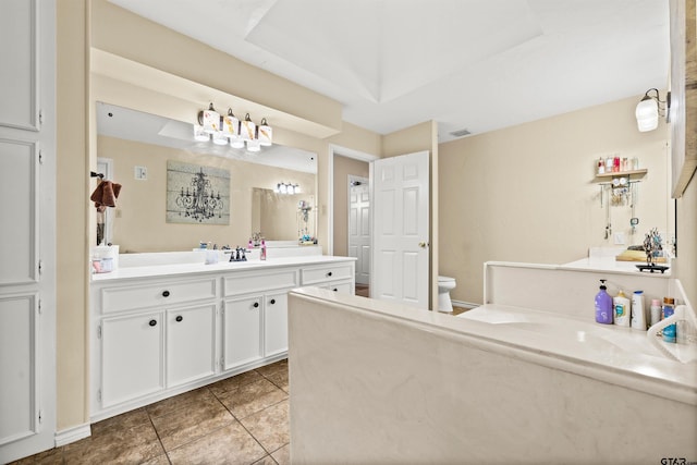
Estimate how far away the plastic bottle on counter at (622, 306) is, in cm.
139.2
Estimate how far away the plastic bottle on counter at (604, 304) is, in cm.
142.6
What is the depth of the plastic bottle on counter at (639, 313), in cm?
135.8
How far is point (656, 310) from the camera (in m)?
1.311
